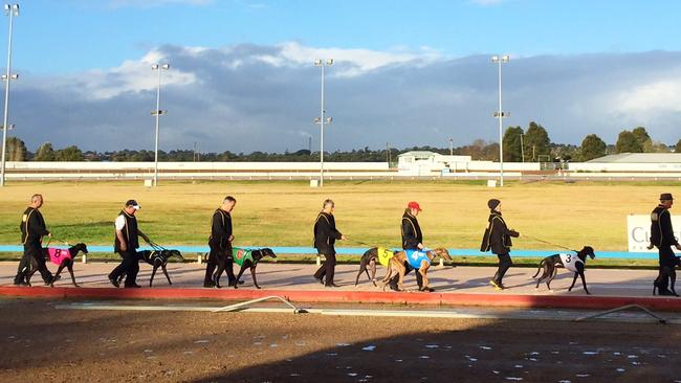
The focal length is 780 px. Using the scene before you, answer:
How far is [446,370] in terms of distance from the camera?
26.4ft

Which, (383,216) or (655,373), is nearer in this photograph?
(655,373)

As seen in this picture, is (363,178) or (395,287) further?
(363,178)

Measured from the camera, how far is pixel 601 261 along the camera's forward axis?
67.7ft

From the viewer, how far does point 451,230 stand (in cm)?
2900

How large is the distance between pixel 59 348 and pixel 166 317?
2.47 meters

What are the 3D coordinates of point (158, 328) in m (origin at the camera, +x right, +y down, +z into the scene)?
(-2.47, 1.86, 10.66)

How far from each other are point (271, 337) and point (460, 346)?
2.38m

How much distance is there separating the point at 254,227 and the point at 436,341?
20.9m

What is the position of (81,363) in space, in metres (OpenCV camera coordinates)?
(-2.78, 1.85, 8.40)

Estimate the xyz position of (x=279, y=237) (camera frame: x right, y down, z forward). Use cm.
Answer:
(-210, 156, 2681)

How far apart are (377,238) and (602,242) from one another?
7.29 m

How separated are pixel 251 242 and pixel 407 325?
48.6 feet

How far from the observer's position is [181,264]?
19328mm

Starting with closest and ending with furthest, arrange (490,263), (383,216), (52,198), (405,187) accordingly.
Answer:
1. (490,263)
2. (383,216)
3. (52,198)
4. (405,187)

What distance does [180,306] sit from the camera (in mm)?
12805

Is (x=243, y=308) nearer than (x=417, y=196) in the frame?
Yes

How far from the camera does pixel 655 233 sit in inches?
512

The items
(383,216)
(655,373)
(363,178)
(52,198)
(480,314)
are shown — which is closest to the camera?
(655,373)

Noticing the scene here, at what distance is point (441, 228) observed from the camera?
29812mm

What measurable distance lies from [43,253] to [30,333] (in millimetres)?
4227

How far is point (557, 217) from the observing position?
114 feet

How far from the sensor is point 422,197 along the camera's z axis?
49.6 meters
